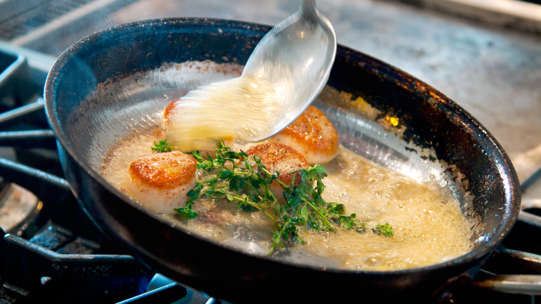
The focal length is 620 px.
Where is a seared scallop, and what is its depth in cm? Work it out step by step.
Location: (311, 137)
Endpoints: (286, 128), (338, 146)
Size in the image = √((338 − 286)² + (146 − 128)²) = 55 px
Physical size ≈ 3.1 cm
Depth = focal length × physical size ÷ size in the image = 620 × 3.1 ÷ 55 = 34.9 cm
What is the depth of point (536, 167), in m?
0.443
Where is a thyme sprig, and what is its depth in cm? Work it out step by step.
Location: (260, 198)
Endpoints: (152, 148), (389, 235)
Size in the image = √((389 − 152)² + (235 − 148)²) = 252 px
Physical size ≈ 12.6 cm
Depth = focal length × physical size ÷ size in the image = 620 × 12.6 ÷ 252 = 31.0 cm
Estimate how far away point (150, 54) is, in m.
0.370
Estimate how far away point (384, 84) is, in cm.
37.8
